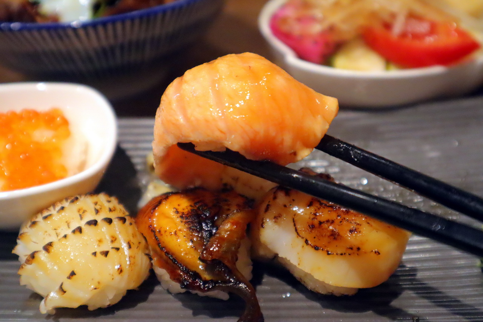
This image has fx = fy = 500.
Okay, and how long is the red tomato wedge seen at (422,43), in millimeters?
60 millimeters.

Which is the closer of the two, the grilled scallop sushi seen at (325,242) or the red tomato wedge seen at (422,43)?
The grilled scallop sushi.

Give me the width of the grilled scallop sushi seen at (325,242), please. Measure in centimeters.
3.5 centimeters.

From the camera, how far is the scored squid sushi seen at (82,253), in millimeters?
152 millimeters.

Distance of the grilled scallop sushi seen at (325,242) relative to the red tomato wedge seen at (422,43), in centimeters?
15.2 centimeters.

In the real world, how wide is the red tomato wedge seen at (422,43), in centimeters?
2.5 centimeters.

